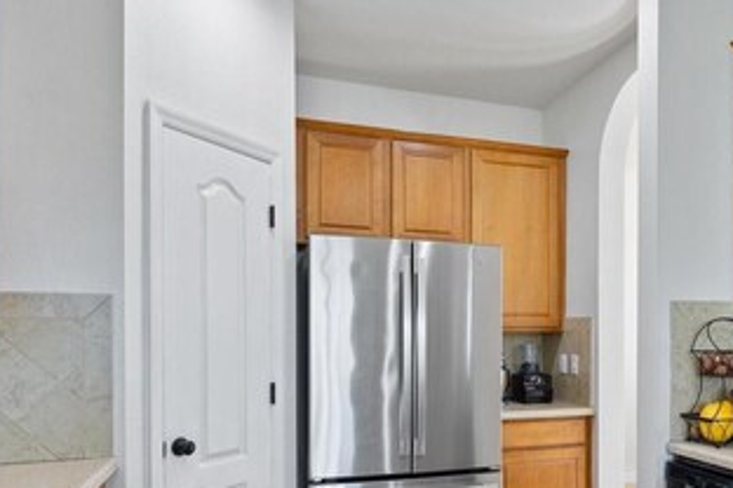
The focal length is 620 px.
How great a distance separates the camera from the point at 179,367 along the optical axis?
7.37 ft

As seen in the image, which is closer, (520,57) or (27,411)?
(27,411)

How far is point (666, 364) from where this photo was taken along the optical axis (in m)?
2.11

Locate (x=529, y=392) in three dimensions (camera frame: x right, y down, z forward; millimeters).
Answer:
(982, 890, 3538)

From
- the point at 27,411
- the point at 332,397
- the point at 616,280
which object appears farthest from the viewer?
the point at 616,280

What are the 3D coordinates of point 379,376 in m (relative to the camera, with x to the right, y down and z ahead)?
(0.07, 0.60, 2.74)

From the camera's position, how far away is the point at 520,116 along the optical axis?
163 inches

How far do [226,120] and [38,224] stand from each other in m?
0.77

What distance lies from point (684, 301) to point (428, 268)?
1.13 m

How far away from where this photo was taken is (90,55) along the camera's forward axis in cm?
225

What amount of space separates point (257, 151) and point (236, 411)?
3.39ft

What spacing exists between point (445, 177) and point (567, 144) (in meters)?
0.81

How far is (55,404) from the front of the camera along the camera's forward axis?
6.78ft

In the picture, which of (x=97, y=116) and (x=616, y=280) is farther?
(x=616, y=280)

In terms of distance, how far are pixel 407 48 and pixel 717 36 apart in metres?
1.56

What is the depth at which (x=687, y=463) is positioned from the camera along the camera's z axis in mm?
1928

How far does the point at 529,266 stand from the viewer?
366 cm

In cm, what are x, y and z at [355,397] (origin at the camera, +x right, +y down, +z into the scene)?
(-3, 68, 270)

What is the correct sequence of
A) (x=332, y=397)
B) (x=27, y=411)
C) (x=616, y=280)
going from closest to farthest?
(x=27, y=411)
(x=332, y=397)
(x=616, y=280)

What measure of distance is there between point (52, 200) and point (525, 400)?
2599 millimetres

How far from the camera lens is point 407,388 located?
275 cm

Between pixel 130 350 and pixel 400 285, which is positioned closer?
pixel 130 350

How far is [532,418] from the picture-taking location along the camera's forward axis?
10.1 ft
